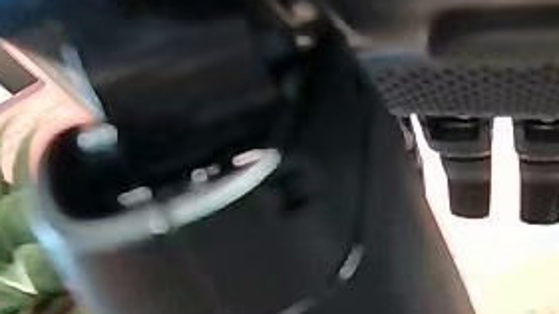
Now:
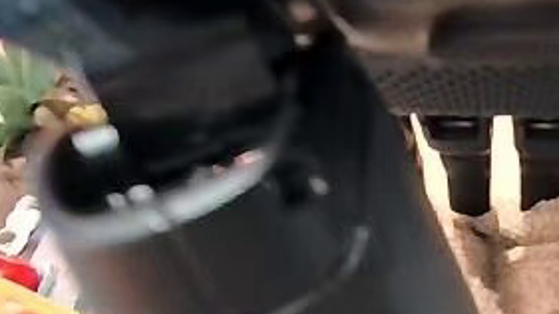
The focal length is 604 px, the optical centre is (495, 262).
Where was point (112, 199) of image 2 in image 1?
on the gripper
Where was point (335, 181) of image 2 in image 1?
on the gripper
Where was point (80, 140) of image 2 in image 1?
on the gripper
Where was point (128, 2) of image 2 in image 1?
on the gripper
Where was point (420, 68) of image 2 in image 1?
on the gripper
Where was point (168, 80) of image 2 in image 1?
on the gripper
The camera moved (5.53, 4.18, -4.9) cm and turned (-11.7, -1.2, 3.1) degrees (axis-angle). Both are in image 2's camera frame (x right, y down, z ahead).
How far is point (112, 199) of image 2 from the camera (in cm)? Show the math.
Match in image 1: it moves with the camera, so can't triangulate
Estimated depth ≈ 5.1 cm
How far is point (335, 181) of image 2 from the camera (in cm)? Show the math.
Match in image 1: it moves with the camera, so can't triangulate
Estimated depth ≈ 5.4 cm
